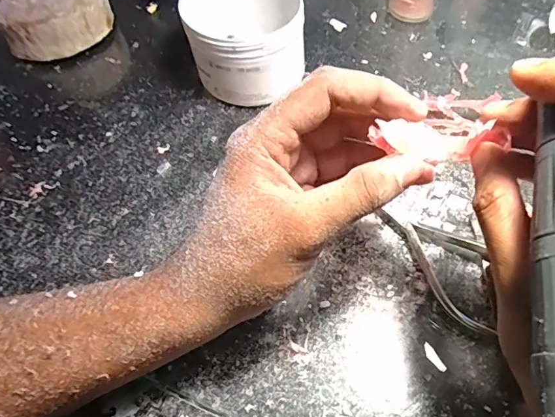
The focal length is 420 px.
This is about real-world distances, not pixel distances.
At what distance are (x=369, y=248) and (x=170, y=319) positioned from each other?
14.5 cm

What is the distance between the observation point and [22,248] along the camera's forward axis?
315 mm

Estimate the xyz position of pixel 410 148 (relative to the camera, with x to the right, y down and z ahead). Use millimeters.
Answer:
(63, -27, 195)

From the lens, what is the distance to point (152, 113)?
382 mm

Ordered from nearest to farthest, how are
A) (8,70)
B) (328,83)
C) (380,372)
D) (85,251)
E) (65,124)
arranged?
(328,83)
(380,372)
(85,251)
(65,124)
(8,70)

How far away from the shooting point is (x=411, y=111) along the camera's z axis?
201mm

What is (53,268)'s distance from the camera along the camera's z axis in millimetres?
304

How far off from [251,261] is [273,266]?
0.033ft

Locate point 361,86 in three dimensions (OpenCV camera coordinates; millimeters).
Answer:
(40, -53, 198)

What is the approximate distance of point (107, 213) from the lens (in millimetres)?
326

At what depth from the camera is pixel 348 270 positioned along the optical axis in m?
0.279

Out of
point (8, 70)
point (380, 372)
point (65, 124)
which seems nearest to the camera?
point (380, 372)

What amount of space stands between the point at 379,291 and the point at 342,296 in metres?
0.025

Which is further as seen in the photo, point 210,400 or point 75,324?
point 210,400

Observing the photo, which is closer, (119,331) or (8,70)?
(119,331)

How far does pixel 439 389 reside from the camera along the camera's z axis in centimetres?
22.7

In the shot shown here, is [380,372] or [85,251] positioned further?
[85,251]

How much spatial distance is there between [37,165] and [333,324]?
25.7cm

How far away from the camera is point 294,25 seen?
346 millimetres

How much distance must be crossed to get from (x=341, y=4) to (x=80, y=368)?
0.405 m

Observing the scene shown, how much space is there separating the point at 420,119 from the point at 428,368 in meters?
0.144

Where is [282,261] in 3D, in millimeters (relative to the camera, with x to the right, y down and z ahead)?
(3, 25, 189)

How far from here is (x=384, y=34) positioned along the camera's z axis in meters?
0.426
